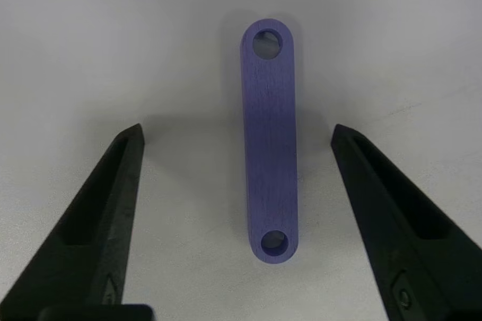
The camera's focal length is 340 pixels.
Tell me how wide the short purple bar is.
18 millimeters

how long the short purple bar in real life
86 millimeters

What's the z-distance of the short purple bar from the camera?
119 millimeters

